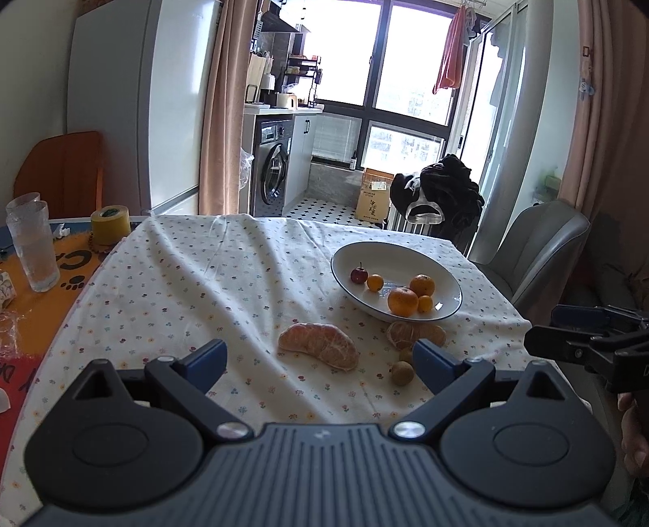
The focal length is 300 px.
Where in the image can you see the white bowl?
[345, 279]

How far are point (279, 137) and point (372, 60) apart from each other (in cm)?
139.0

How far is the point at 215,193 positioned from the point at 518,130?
1.452 meters

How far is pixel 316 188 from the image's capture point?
301.9 centimetres

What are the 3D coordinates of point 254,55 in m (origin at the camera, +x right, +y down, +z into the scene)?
(-0.384, -1.234, 1.381)

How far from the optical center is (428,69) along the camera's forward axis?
220.7 cm

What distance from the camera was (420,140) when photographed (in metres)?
2.654

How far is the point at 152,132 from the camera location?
0.836 meters

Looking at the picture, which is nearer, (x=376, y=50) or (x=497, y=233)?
(x=497, y=233)

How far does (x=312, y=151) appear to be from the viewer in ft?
9.545

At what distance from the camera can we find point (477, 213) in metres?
1.238

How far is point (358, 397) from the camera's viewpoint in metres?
0.296

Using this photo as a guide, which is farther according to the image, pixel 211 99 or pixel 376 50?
pixel 376 50

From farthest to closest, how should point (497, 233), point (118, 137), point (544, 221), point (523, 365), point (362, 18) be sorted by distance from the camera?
point (362, 18)
point (497, 233)
point (544, 221)
point (118, 137)
point (523, 365)

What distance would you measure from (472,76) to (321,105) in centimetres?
148.3

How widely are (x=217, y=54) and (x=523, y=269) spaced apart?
5.244 ft

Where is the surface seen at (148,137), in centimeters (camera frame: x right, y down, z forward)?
(-58.1, -44.9, 82.4)

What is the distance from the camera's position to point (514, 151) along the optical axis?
1119mm
